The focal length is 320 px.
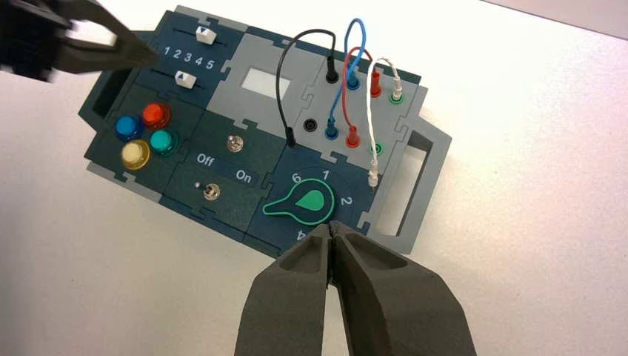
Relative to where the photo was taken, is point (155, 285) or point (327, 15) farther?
point (327, 15)

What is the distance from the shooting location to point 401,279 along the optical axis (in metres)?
0.082

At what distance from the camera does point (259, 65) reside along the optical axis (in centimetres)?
33.9

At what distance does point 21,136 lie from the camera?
0.439m

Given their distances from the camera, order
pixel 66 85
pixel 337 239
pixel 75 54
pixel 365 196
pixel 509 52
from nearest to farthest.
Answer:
1. pixel 337 239
2. pixel 75 54
3. pixel 365 196
4. pixel 509 52
5. pixel 66 85

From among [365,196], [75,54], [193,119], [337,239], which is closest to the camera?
[337,239]

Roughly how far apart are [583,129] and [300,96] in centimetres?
31.4

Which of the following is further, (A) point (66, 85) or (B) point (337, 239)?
(A) point (66, 85)

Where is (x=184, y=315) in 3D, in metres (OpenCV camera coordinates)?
(-0.145, 0.158, 0.356)

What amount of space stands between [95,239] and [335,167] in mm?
317

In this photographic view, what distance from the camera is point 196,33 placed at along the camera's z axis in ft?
1.121

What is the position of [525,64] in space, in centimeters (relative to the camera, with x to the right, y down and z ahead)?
(25.0, -13.1, 36.6)

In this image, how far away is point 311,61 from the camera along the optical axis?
0.331m

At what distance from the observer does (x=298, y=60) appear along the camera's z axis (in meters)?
0.334

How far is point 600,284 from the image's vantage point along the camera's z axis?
314 millimetres

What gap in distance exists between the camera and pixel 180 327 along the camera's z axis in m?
0.354

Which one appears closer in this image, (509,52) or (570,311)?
(570,311)

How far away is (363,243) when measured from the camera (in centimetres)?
10.9

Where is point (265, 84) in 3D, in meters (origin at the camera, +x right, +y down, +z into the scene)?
(-0.050, -0.098, 0.333)

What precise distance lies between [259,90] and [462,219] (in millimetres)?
259

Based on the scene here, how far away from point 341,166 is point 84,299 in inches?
13.77

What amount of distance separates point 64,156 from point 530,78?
0.598 m

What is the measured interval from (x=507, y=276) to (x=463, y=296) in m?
0.051
